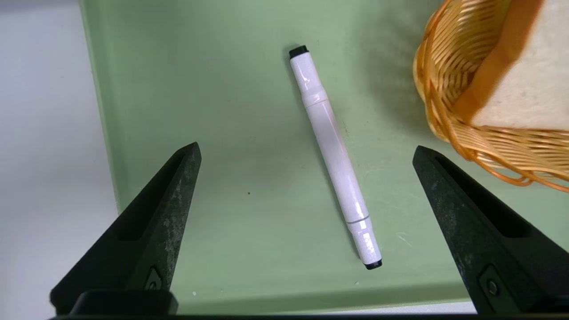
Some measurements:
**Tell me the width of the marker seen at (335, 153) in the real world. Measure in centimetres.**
Just about 1.6 cm.

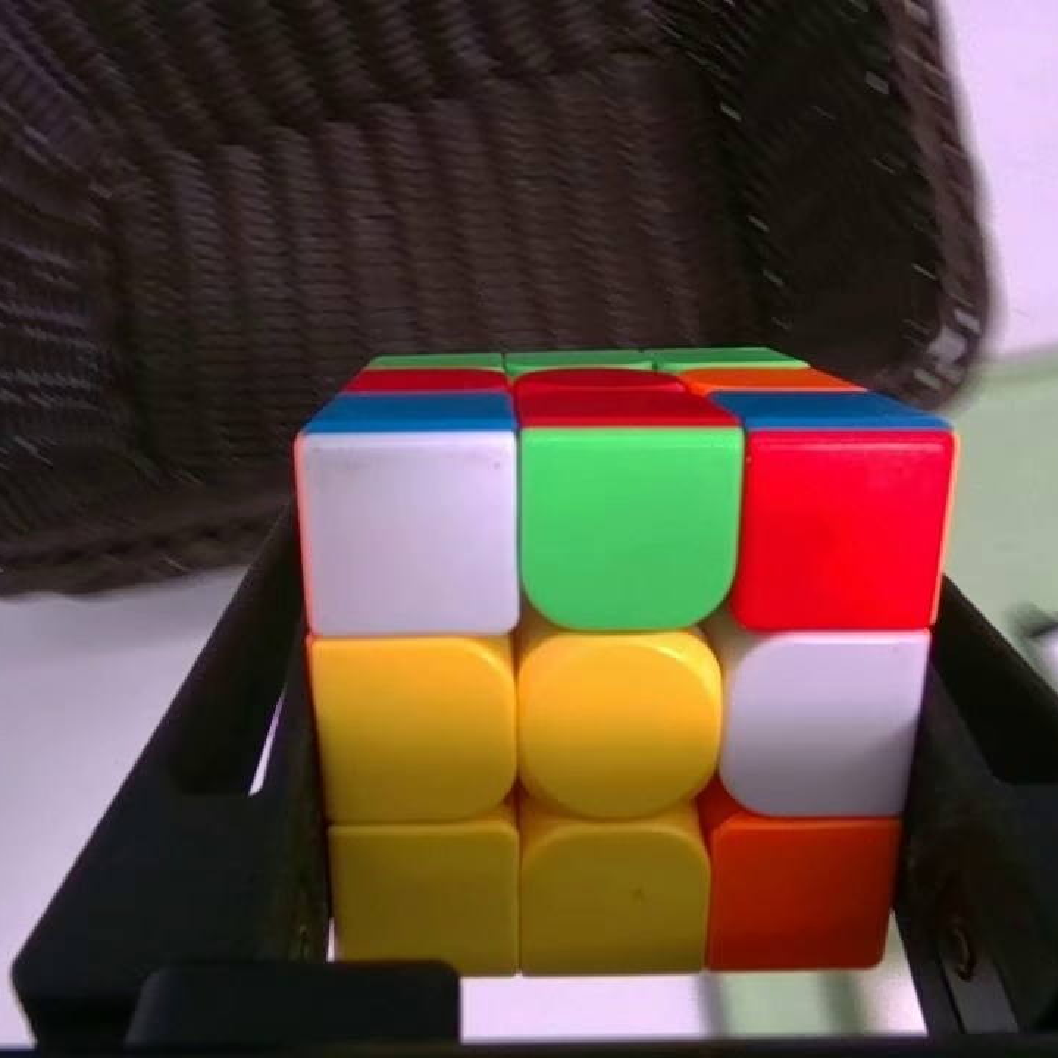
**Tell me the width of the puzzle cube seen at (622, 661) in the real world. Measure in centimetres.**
Just about 2.0 cm.

